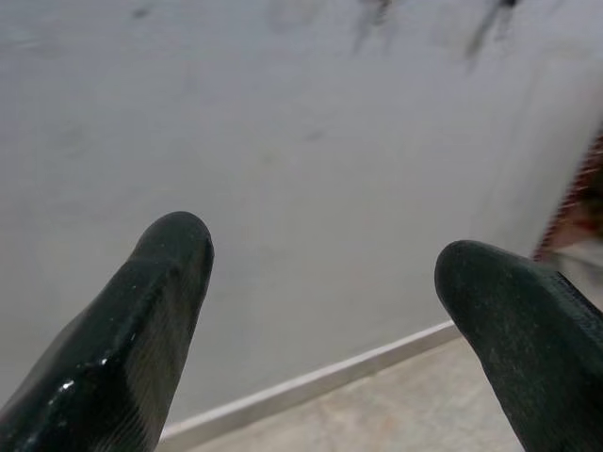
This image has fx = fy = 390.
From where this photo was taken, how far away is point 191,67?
About 0.453m.
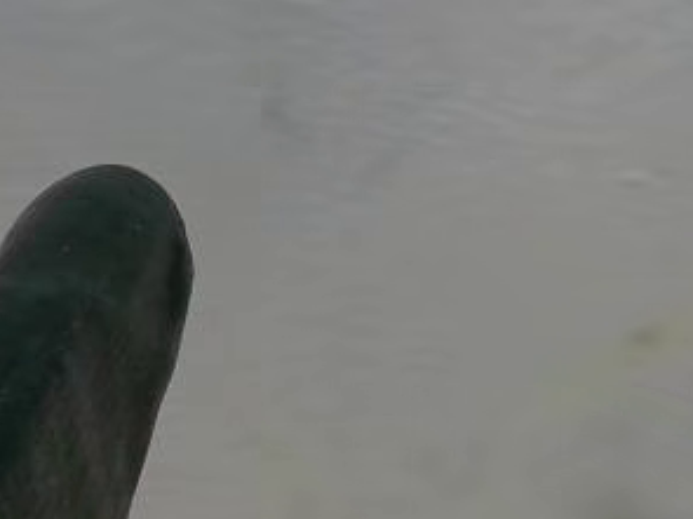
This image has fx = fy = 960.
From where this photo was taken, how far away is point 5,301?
About 0.075m.
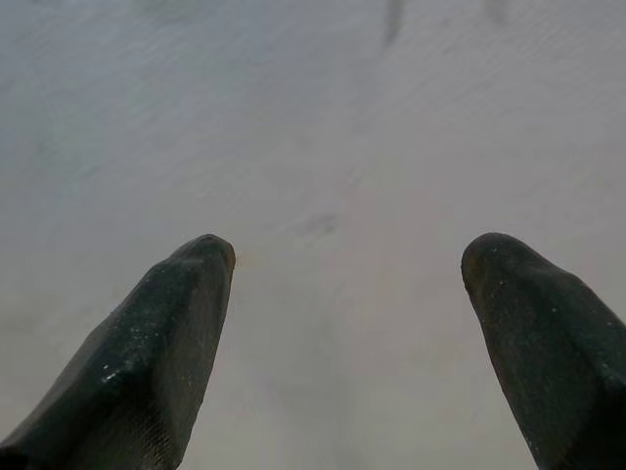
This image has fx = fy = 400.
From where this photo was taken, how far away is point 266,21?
About 0.194m.
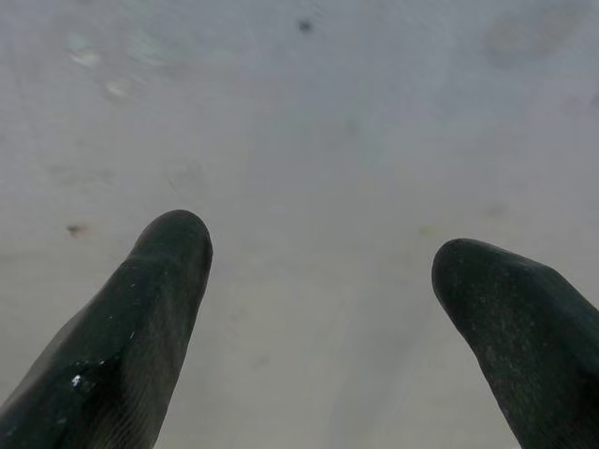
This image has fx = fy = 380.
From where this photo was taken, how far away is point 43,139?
About 0.290m.
